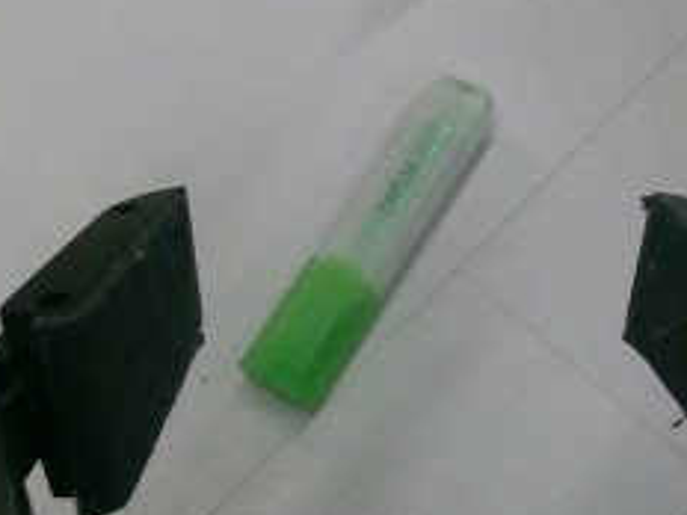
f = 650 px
Operator: open gripper how much for the highlighter near (368, 244)?
Robot: My estimate is 2.3 cm.
Operator: Where along the depth axis is the highlighter near (368, 244), counting from the camera?
Robot: The highlighter near (368, 244) sits about 19.2 cm away.
